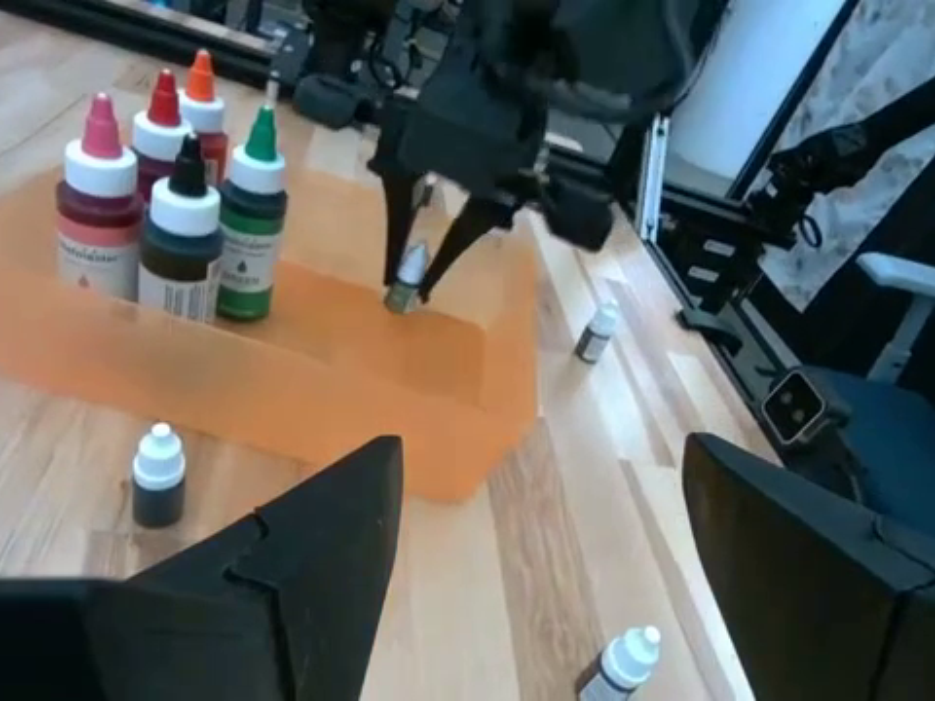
Along the gripper's pointing direction, would the held bottle at [408, 281] lie beyond a 700 millimeters advance? True or false?
=> false
How much lateral travel brings the tool tip in line with the held bottle at [408, 281]? Tell me briefly.
=> For the held bottle at [408, 281]: 63 millimeters left.
